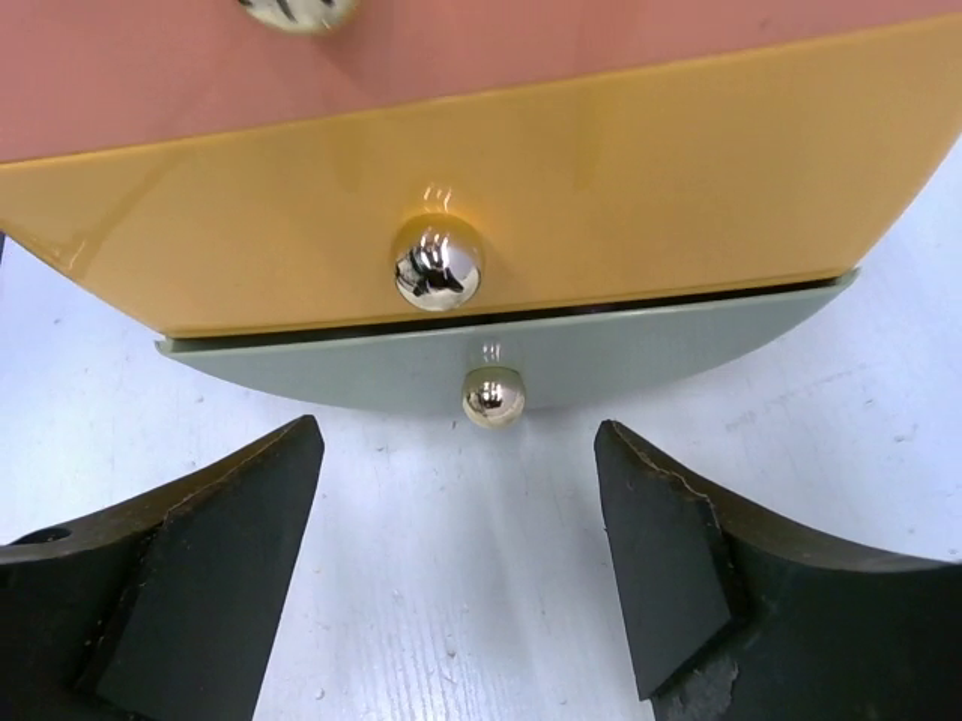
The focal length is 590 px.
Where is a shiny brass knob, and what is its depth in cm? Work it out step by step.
Location: (438, 263)
Opposite edges: (438, 214), (438, 311)
Size in the image = 311 − 214 = 97 px
Actual size ≈ 2.0 cm
Distance from the camera = focal length × actual size / size in the image = 590 × 2.0 / 97 = 12.2 cm
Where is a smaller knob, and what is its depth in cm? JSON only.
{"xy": [495, 397], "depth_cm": 17.5}
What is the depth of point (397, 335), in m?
0.16
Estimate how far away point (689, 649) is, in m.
0.09
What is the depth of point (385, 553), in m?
0.25
